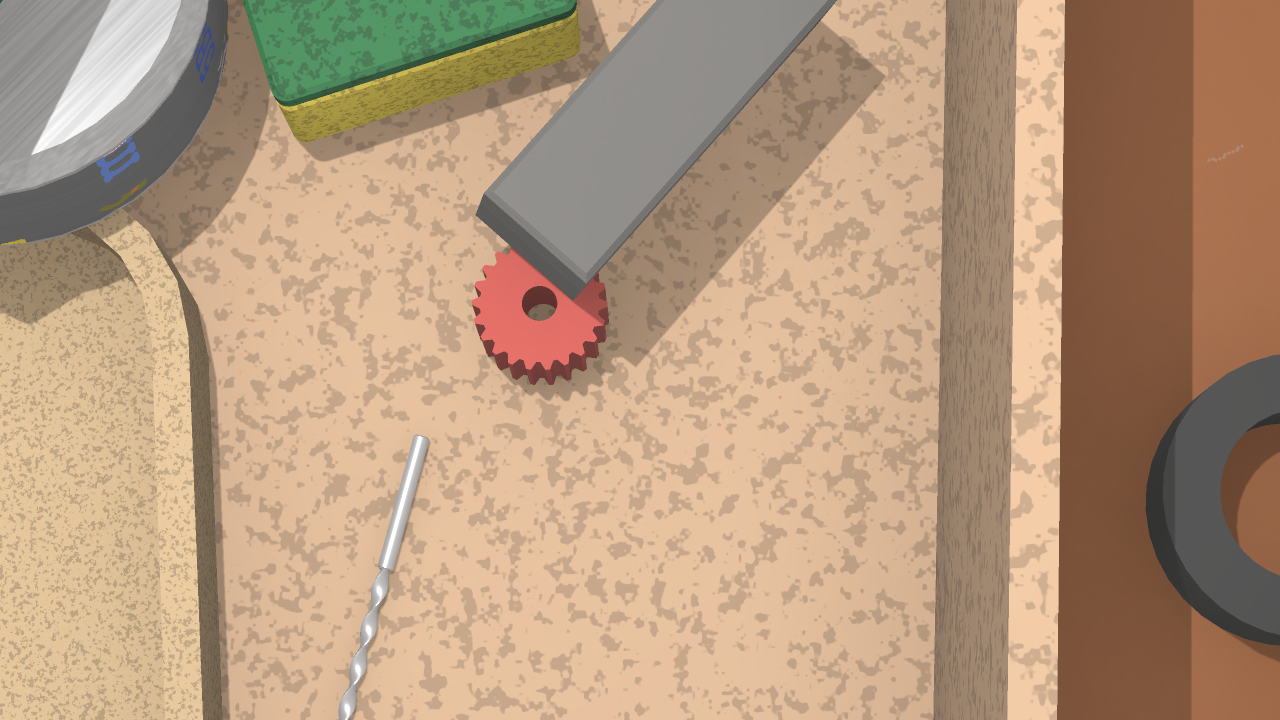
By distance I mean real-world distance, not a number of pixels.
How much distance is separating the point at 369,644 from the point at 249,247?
80 millimetres

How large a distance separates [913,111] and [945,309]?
4.2cm

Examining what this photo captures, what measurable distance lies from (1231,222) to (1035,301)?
5.40 inches

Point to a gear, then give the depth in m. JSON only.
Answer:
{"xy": [529, 336], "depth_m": 0.539}

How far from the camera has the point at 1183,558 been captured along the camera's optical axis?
533 mm

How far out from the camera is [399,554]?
1.805 ft

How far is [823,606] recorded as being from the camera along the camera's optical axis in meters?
0.548

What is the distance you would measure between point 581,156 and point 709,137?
23mm

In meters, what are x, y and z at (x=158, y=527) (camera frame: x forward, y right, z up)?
(0.527, -0.088, -0.030)

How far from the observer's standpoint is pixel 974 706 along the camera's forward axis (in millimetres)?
474

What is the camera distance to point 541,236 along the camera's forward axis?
0.511 m

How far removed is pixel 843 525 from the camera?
0.551 metres

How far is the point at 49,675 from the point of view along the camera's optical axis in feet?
1.784

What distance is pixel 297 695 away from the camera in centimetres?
54.6

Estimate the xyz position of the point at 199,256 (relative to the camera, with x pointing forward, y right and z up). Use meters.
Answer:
(0.560, -0.085, 0.020)
